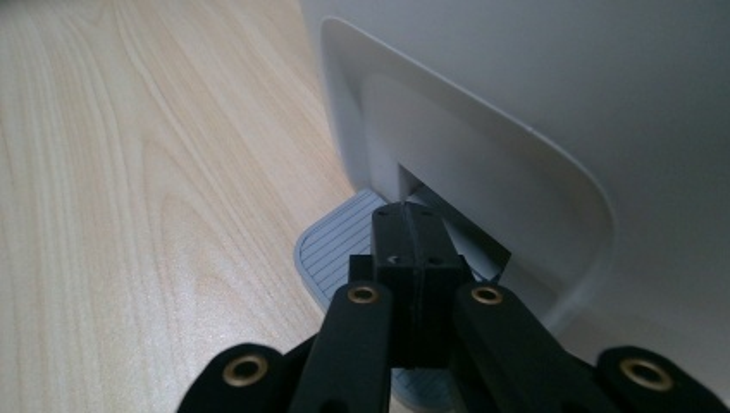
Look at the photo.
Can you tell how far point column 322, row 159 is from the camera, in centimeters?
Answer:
It's roughly 15.7 cm from the lens.
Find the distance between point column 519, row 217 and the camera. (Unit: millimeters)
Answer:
Depth: 64 mm.
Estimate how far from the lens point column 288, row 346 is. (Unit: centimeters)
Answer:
Around 10.9 cm.
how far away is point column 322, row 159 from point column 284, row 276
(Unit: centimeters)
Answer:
Around 5.4 cm.
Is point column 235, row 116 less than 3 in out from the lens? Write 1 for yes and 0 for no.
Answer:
0
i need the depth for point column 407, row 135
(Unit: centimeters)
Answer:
Close to 9.3 cm.
